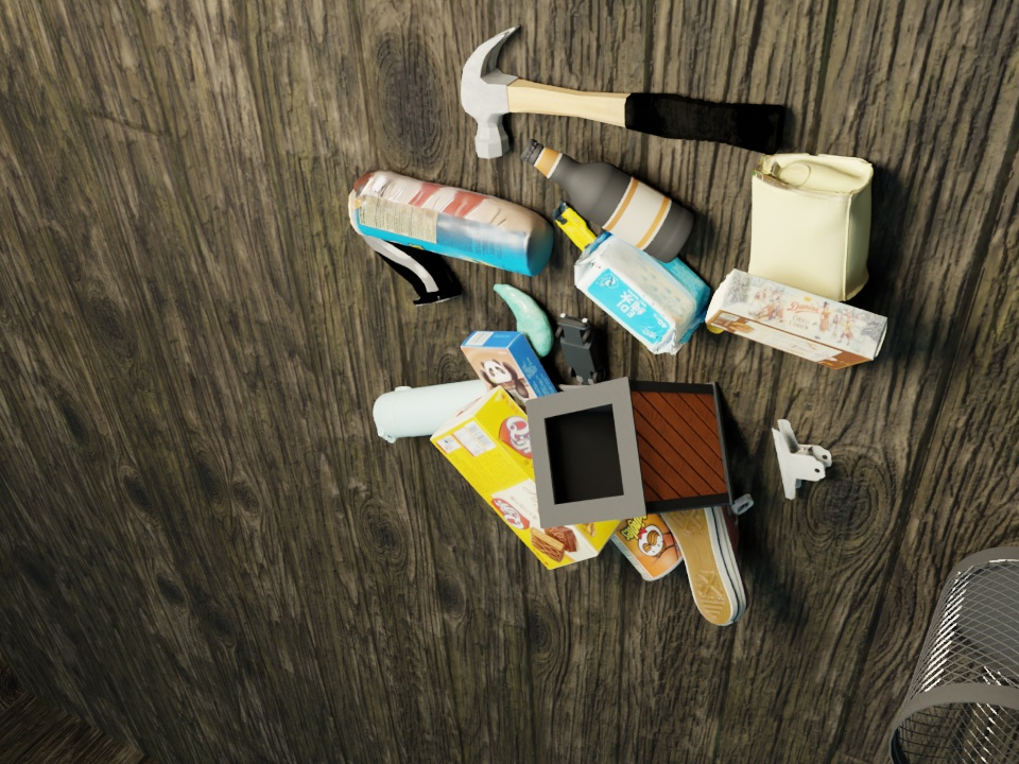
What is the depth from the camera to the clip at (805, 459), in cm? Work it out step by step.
Opposite edges: (779, 419), (795, 498)
Physical size across the view ≈ 9.2 cm
Size in pixels = √((795 - 779)² + (498 - 419)²) = 81 px
Focal length ≈ 970 px
Distance = focal length · physical size / size in pixels = 970 · 9.2 / 81 = 110.2 cm
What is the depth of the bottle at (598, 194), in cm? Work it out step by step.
Opposite edges: (524, 152), (687, 241)
Physical size across the view ≈ 18.4 cm
Size in pixels = √((687 - 524)² + (241 - 152)²) = 186 px
Distance = focal length · physical size / size in pixels = 970 · 18.4 / 186 = 96.0 cm
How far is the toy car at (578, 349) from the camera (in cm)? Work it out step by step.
Opposite edges: (566, 314), (589, 384)
Physical size across the view ≈ 8.6 cm
Size in pixels = √((589 - 566)² + (384 - 314)²) = 74 px
Distance = focal length · physical size / size in pixels = 970 · 8.6 / 74 = 112.7 cm
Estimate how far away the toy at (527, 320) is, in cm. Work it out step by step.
Opposite edges: (496, 283), (551, 351)
Physical size across the view ≈ 10.4 cm
Size in pixels = √((551 - 496)² + (351 - 283)²) = 87 px
Distance = focal length · physical size / size in pixels = 970 · 10.4 / 87 = 116.0 cm
